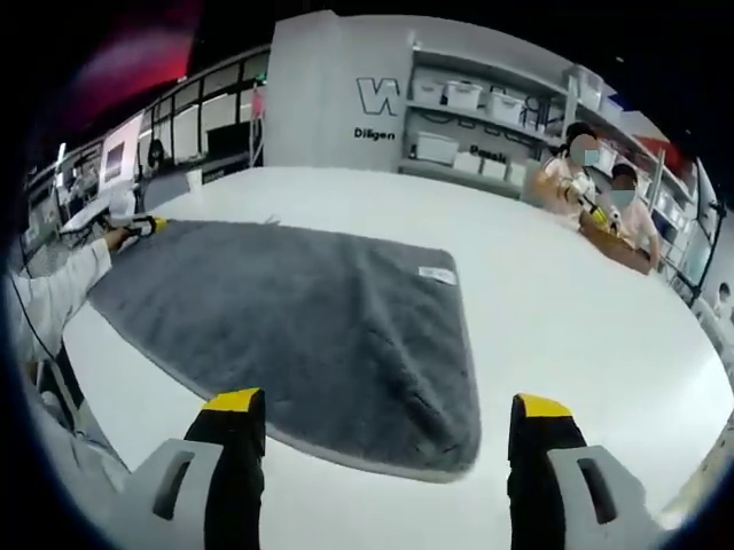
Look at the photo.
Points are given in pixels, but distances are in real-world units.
How far off is point <320, 359> from point <315, 221>? Answer: 13.0 inches.
what is distance of point <280, 108> to the camera Answer: 83.8 inches.
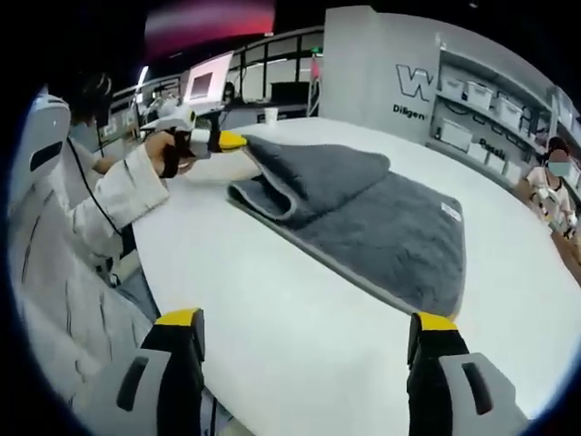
How far off is point <340, 212> from point <248, 295>? Answer: 7.0 inches.
what is distance of point <340, 212> to the camera Answer: 11.1 inches.
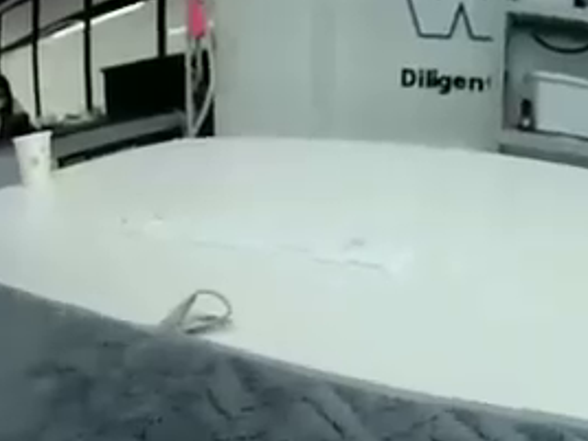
How far off is point <167, 411> from point <110, 58>? Answer: 178.8 inches.
what is distance of point <424, 165> to the camera Answer: 25.6 inches.
